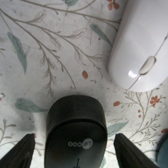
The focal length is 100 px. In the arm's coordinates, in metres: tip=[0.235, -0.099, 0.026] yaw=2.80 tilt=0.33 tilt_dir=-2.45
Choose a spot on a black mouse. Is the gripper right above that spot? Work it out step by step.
Black mouse: pixel (75, 141)
Going straight down, the gripper lands at: (73, 138)
Offset right in the picture: about 0.000 m
Offset up in the picture: about 0.009 m, after correcting for the viewing angle (in raw pixels, the point is below the landing spot)
Picture right, in the arm's axes = (cos(yaw), sin(yaw)) = (cos(2.80), sin(2.80)) = (-0.942, 0.335)
Picture up, in the arm's axes = (-sin(yaw), cos(yaw)) = (-0.335, -0.942)
Move = offset right * picture right + offset up * picture up = 0.000 * (-0.942, 0.335) + 0.009 * (-0.335, -0.942) = (-0.003, -0.008) m
Target = tip + move = (0.235, -0.099) + (-0.003, -0.008) = (0.232, -0.107) m
Length of the move = sqrt((-0.003)^2 + (-0.008)^2) = 0.009 m
Lined up (within 0.02 m)? 0.009 < 0.02, so yes
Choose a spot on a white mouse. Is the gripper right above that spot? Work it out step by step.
White mouse: pixel (152, 44)
Going straight down, the gripper lands at: (73, 138)
Offset right in the picture: about 0.061 m
Offset up in the picture: about 0.080 m
Picture right, in the arm's axes = (cos(yaw), sin(yaw)) = (cos(2.80), sin(2.80)) = (-0.942, 0.335)
Picture up, in the arm's axes = (-sin(yaw), cos(yaw)) = (-0.335, -0.942)
Move = offset right * picture right + offset up * picture up = 0.061 * (-0.942, 0.335) + 0.080 * (-0.335, -0.942) = (-0.084, -0.055) m
Target = tip + move = (0.235, -0.099) + (-0.084, -0.055) = (0.151, -0.154) m
Length of the move = sqrt((-0.084)^2 + (-0.055)^2) = 0.100 m
Lined up (within 0.02 m)? 0.100 >= 0.02, so no
